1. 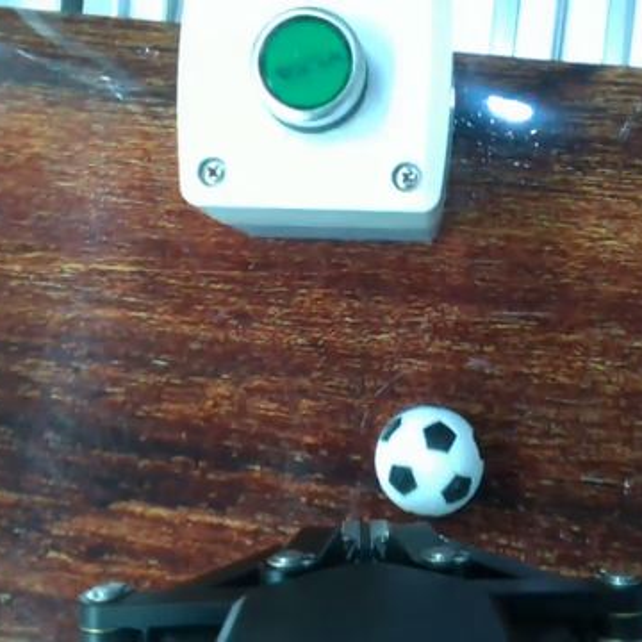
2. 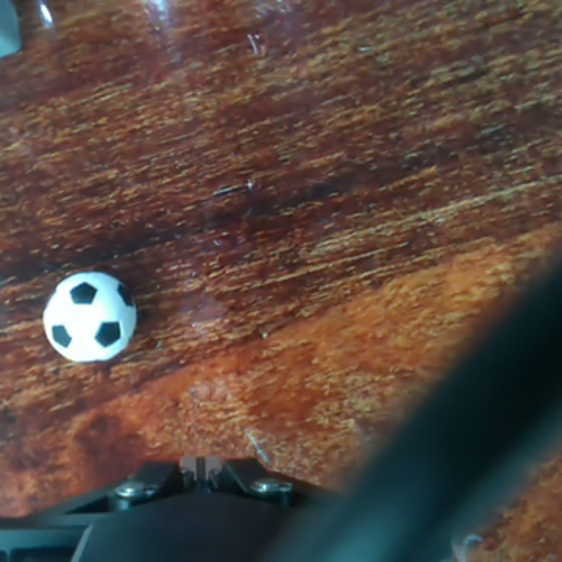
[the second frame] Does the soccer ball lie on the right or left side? left
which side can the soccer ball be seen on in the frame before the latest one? right
